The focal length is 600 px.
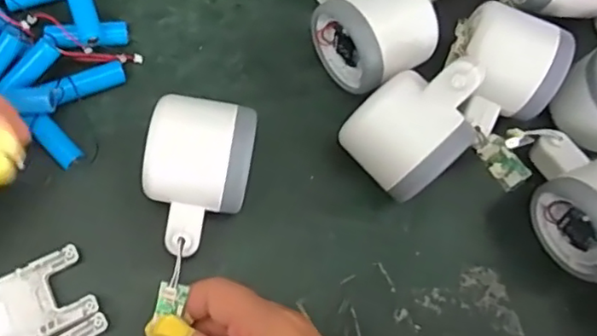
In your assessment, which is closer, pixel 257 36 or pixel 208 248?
pixel 208 248

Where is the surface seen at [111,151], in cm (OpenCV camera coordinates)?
(-11.2, -1.0, 34.4)

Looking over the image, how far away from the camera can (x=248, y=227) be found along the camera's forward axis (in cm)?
35.3

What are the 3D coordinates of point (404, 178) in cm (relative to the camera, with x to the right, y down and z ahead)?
(5.5, 0.5, 33.1)

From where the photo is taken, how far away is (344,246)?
35.7cm

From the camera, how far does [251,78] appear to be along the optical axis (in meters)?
0.375

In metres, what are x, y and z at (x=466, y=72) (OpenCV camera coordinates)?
(0.084, -0.049, 0.315)

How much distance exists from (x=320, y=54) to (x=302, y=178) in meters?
0.080

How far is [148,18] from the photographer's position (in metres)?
0.372

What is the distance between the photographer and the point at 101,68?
34.6cm

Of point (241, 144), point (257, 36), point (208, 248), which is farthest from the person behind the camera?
point (257, 36)

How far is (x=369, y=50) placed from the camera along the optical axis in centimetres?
33.8

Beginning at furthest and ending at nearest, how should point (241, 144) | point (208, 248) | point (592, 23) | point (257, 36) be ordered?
point (592, 23), point (257, 36), point (208, 248), point (241, 144)

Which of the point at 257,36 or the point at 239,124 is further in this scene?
the point at 257,36

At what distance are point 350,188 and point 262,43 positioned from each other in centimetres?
10.8

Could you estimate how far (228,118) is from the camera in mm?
309

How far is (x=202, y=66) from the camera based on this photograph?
37.1 cm

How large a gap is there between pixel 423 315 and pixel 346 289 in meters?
0.046

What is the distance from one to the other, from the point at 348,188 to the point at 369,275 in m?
0.052

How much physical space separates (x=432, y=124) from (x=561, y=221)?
101mm

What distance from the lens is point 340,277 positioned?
353mm

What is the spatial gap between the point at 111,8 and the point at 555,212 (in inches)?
11.60
